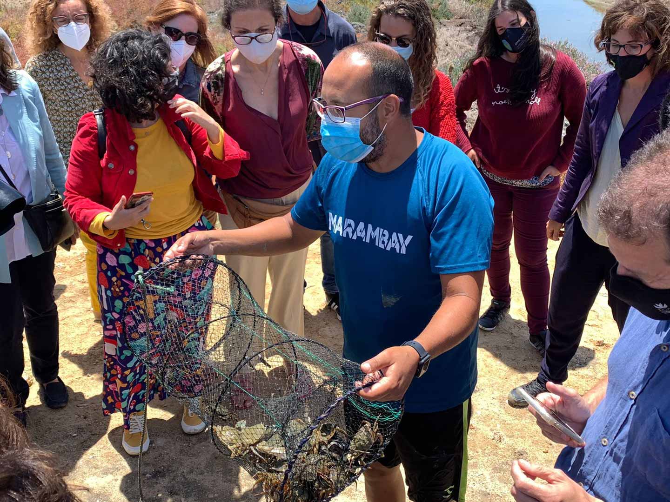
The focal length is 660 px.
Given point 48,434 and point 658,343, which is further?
point 48,434

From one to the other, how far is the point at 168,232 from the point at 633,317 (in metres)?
2.33

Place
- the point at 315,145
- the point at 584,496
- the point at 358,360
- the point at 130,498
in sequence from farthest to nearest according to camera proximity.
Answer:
1. the point at 315,145
2. the point at 130,498
3. the point at 358,360
4. the point at 584,496

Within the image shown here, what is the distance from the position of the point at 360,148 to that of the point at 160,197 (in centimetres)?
143

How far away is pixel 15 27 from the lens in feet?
65.7

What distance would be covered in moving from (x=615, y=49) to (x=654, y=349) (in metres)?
2.21

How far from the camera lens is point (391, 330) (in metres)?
2.52

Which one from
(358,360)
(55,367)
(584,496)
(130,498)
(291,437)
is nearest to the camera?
(584,496)

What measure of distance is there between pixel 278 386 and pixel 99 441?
1.31m

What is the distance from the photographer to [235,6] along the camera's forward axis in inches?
148

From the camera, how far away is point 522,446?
384 cm

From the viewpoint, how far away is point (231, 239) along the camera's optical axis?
8.94 ft

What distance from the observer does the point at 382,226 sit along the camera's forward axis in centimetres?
239

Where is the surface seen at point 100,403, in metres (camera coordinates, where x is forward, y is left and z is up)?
(4.23, 1.50, -0.98)

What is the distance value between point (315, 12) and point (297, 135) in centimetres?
140

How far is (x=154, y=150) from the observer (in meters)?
3.36

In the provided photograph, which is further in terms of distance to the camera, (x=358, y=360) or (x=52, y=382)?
(x=52, y=382)

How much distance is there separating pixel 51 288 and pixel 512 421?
9.56 ft

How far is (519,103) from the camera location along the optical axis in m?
4.29

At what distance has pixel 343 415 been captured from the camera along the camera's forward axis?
95.2 inches

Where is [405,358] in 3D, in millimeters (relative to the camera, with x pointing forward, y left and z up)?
(2035, -219, -334)

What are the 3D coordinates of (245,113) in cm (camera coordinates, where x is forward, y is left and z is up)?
(382, 52, 80)

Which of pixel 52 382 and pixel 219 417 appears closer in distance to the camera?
pixel 219 417
